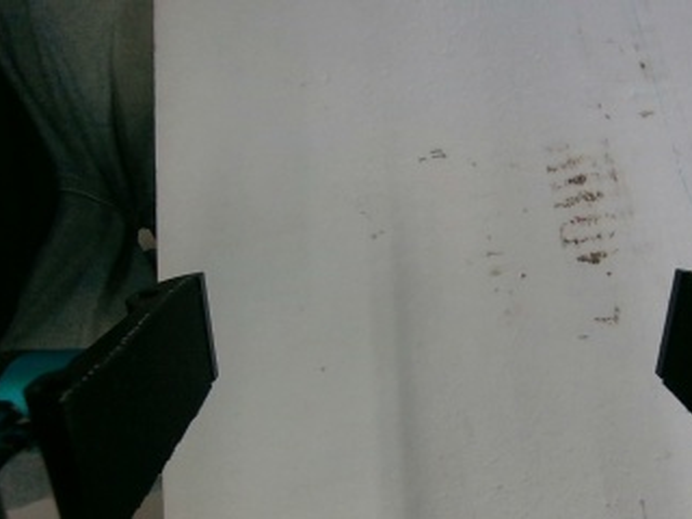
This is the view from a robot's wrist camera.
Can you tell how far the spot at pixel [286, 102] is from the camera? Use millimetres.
281 mm
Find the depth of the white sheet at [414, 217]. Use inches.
10.3 in
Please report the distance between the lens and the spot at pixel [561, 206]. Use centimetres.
25.3 cm
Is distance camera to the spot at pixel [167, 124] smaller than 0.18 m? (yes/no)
no
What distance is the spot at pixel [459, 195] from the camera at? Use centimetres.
26.0 cm
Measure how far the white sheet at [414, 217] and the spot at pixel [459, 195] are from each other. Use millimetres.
29 mm
